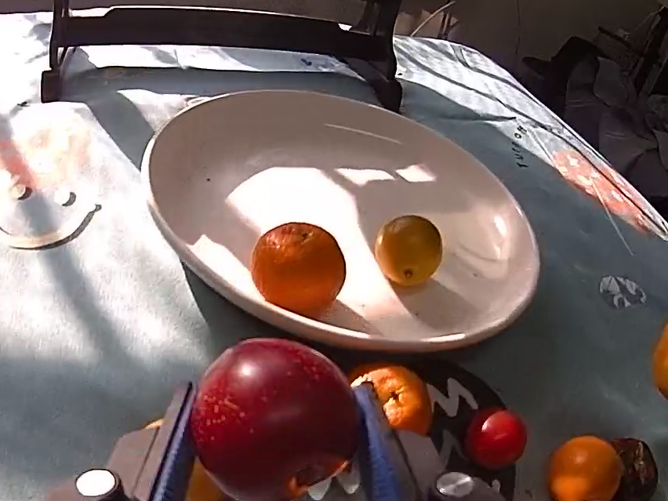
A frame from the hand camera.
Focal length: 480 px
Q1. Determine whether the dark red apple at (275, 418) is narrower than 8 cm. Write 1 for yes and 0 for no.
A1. 1

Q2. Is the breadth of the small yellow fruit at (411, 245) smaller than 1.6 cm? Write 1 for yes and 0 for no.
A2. 0

